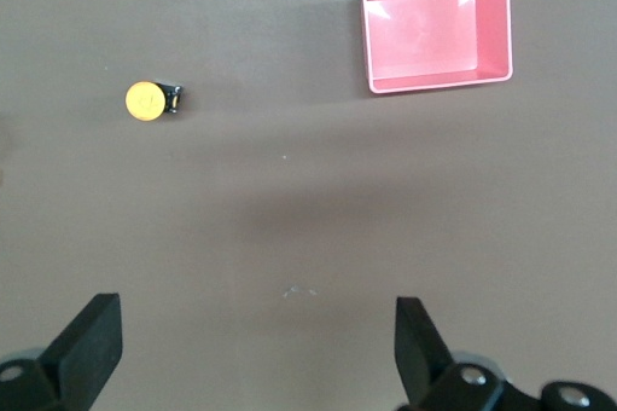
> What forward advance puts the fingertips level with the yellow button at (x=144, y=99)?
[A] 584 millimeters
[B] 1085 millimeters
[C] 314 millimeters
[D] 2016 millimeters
[C]
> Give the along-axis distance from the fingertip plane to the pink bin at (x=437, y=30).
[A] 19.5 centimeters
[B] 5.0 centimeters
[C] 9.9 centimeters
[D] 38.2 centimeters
[D]
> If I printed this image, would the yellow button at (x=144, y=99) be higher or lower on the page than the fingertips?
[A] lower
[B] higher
[B]
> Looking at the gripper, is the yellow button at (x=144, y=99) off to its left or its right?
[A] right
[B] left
[B]
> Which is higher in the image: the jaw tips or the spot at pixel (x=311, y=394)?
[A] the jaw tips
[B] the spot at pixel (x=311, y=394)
[A]
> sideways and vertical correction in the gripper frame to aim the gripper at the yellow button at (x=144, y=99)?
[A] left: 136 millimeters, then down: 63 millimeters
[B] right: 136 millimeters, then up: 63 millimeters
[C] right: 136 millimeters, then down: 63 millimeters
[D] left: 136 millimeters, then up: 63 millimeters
[D]
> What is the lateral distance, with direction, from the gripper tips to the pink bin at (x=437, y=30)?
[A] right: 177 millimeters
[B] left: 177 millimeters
[A]
